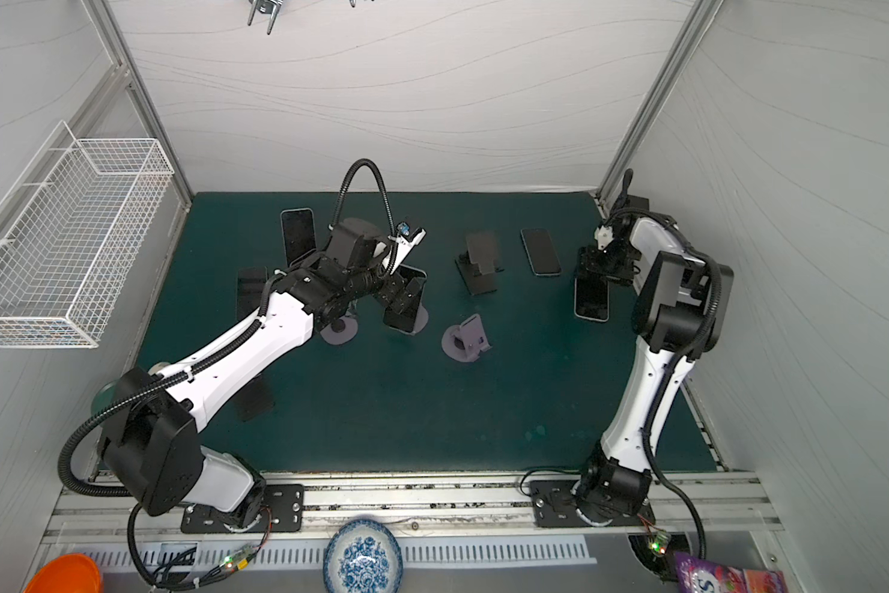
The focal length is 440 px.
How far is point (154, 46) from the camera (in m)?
0.936
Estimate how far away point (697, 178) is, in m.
0.920
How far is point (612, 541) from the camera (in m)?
0.727
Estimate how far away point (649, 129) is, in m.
1.081
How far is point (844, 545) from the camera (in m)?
0.643
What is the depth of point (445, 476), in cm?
79.8
